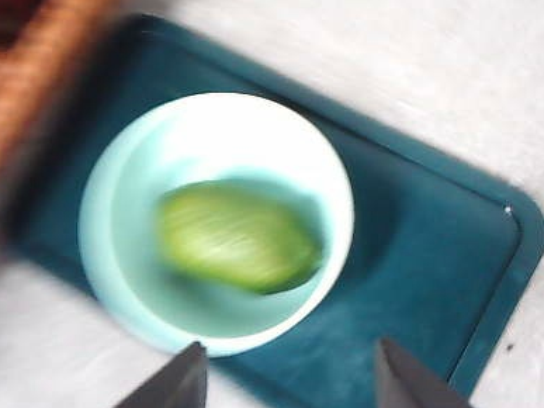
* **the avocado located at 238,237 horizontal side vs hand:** left
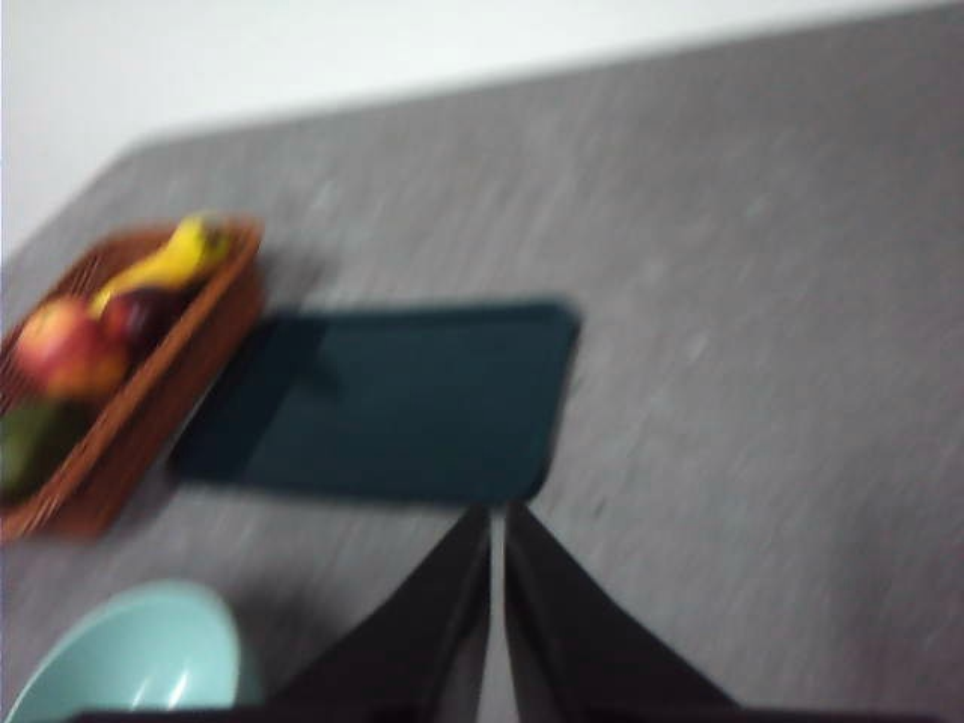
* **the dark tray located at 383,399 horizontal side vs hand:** left
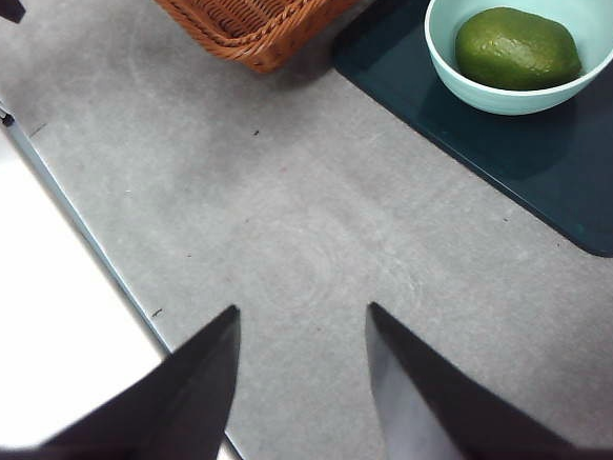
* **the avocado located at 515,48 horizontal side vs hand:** right
